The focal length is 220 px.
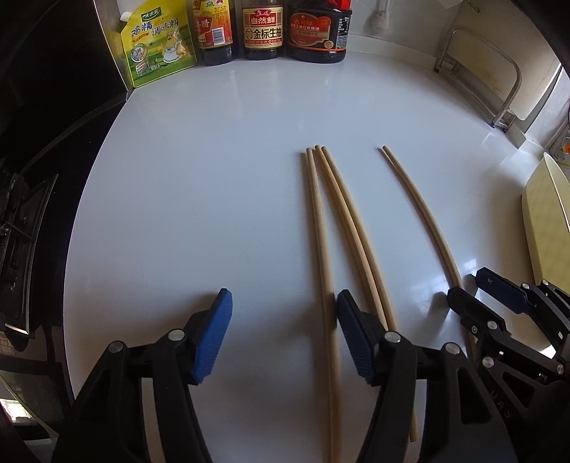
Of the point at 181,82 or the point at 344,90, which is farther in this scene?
the point at 181,82

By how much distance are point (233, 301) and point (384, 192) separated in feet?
0.447

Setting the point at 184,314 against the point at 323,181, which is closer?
the point at 184,314

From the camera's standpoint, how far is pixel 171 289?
0.415ft

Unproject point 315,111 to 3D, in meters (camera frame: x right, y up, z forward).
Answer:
(0.032, 0.133, 0.197)

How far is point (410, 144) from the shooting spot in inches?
7.21

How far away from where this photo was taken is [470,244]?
140 mm

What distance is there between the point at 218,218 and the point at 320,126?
0.421ft

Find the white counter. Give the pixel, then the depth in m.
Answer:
(200, 199), 0.153 m

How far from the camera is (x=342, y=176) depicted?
0.162m

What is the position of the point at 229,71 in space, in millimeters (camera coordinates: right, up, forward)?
(-80, 247, 245)

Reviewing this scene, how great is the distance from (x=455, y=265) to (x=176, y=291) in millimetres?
202

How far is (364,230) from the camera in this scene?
0.142 meters

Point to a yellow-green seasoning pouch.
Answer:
(156, 42)

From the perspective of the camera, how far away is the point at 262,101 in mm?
205

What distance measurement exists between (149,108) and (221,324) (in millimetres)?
295

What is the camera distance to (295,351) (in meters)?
0.114

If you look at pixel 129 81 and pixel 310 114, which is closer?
pixel 310 114

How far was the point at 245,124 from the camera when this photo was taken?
0.187 m
